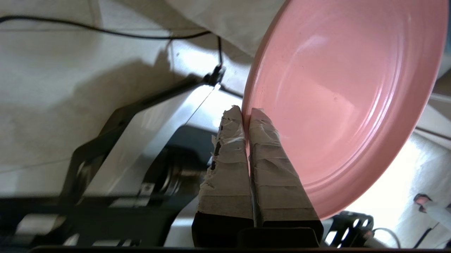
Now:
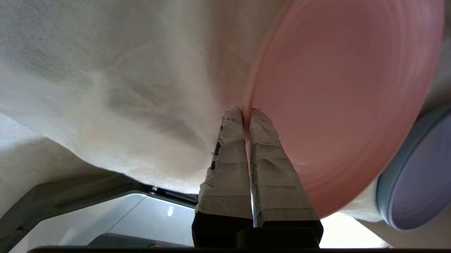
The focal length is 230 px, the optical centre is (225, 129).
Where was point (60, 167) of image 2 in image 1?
[129, 96]
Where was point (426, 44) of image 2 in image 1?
out of view
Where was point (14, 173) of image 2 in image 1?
[97, 104]
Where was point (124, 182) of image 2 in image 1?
[192, 81]
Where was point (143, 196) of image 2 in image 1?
[210, 90]
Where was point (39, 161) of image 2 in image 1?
[113, 91]
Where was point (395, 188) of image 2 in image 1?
out of view
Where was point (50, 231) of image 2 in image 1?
[143, 122]
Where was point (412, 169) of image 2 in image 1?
out of view
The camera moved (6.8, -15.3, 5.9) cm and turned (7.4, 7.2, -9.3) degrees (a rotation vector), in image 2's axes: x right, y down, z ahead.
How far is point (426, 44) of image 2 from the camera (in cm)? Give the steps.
Same point in image 1: out of view, so can't triangulate
Estimated depth ≈ 19.2 cm
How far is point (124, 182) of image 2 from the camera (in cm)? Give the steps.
Same point in image 1: (192, 81)
Lens distortion: small
Without the rotation = (192, 81) rotated by (-7.4, -7.2, 9.3) degrees = (169, 103)
Shift in y = 103 - 182 = -79 px
Pixels from centre = 103 - 129 = -26 px
Depth = (focal length × move down - pixels from centre × move ahead) / shift = (230 × (-15.3) - (-26) × 5.9) / (-79) = (-3519 - (-153.4)) / (-79) = -3365.6 / (-79) = 42.6 cm
